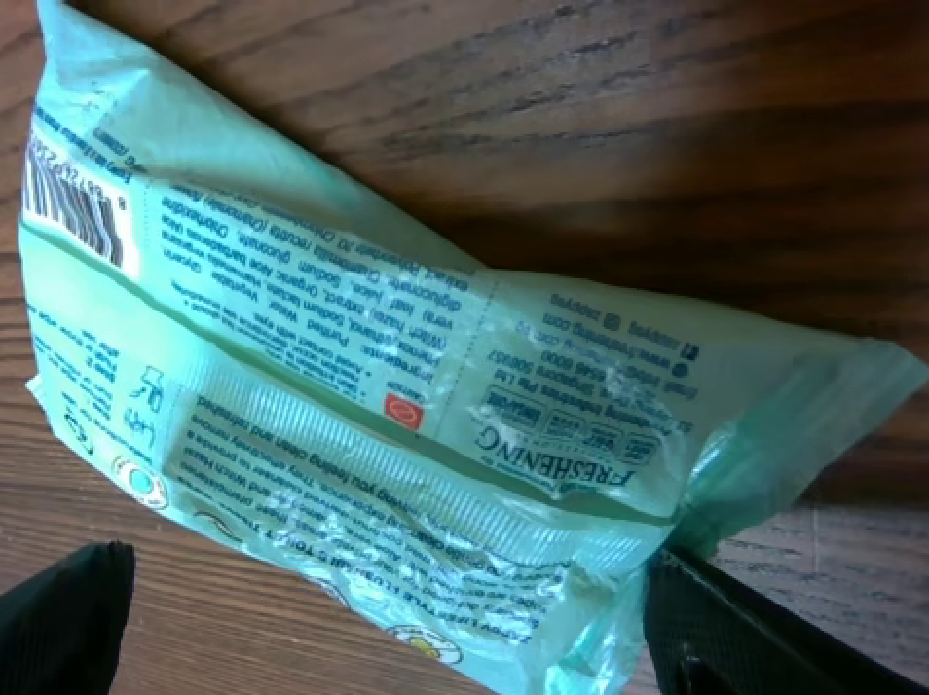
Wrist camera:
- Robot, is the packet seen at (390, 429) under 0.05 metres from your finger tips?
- yes
